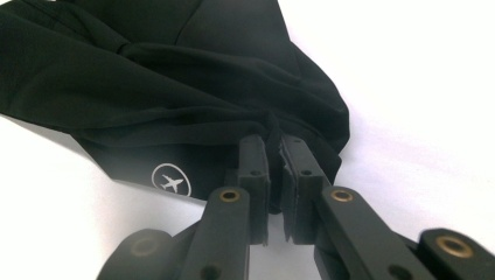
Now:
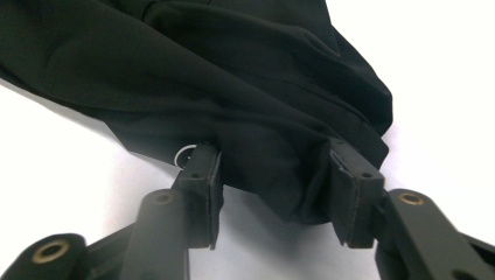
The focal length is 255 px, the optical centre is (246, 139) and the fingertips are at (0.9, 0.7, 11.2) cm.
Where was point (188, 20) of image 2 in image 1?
[157, 58]
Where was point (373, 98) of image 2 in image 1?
[327, 116]
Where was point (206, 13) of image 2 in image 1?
[171, 52]
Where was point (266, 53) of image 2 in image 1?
[229, 81]
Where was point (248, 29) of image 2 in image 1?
[210, 61]
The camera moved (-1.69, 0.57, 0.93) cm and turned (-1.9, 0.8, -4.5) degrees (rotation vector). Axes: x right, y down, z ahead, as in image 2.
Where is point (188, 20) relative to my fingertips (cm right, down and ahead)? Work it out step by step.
Same point in image 1: (157, 58)
Lens distortion: small
Corrected for the turn = (157, 58) rotated by (1.9, -0.8, 4.5) degrees = (159, 41)
Disparity in x = 159 - 188 = -29 px
Pixels from centre = 159 - 246 = -87 px
Depth = (focal length × move right - pixels from centre × move ahead) / disparity = (255 × (-1.69) - (-87) × 0.93) / (-29) = (-430.95 - (-80.91)) / (-29) = -350.04 / (-29) = 12.1 cm
Right of the camera = (x - centre x) × depth / focal length = (188 - 246) × 12.1 / 255 = -2.8 cm
Down from the camera = (y - centre y) × depth / focal length = (20 - 139) × 12.1 / 255 = -5.6 cm
From the fingertips = (right, down, depth) - fingertips = (-2.8, -5.6, 12.1) - (0.9, 0.7, 11.2) = (-3.7, -6.3, 0.9) cm
Would the fingertips close on that exact spot? no
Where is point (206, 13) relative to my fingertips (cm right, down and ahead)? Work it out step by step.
Same point in image 1: (171, 52)
Lens distortion: small
Corrected for the turn = (171, 52) rotated by (1.9, -0.8, 4.5) degrees = (174, 36)
Disparity in x = 174 - 206 = -32 px
Pixels from centre = 174 - 246 = -72 px
Depth = (focal length × move right - pixels from centre × move ahead) / disparity = (255 × (-1.69) - (-72) × 0.93) / (-32) = (-430.95 - (-66.96)) / (-32) = -363.99 / (-32) = 11.4 cm
Right of the camera = (x - centre x) × depth / focal length = (206 - 246) × 11.4 / 255 = -1.8 cm
Down from the camera = (y - centre y) × depth / focal length = (13 - 139) × 11.4 / 255 = -5.6 cm
From the fingertips = (right, down, depth) - fingertips = (-1.8, -5.6, 11.4) - (0.9, 0.7, 11.2) = (-2.7, -6.3, 0.2) cm
Would the fingertips close on that exact spot? no
